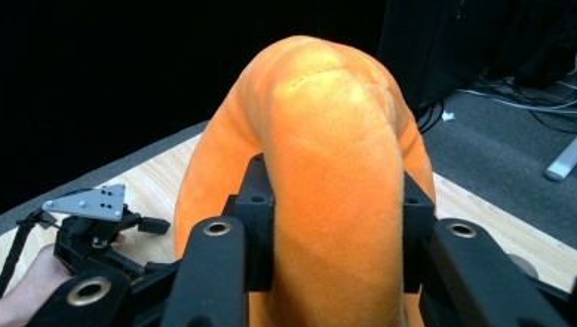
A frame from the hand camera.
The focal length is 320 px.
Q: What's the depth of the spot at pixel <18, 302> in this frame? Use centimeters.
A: 36.3
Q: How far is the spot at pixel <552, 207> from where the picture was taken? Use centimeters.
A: 120.1
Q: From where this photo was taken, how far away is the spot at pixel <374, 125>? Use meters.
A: 0.071
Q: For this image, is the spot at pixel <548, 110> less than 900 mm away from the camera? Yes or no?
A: no
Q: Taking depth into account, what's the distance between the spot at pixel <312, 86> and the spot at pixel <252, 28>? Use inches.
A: 49.5
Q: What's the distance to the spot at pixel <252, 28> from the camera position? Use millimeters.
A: 1223
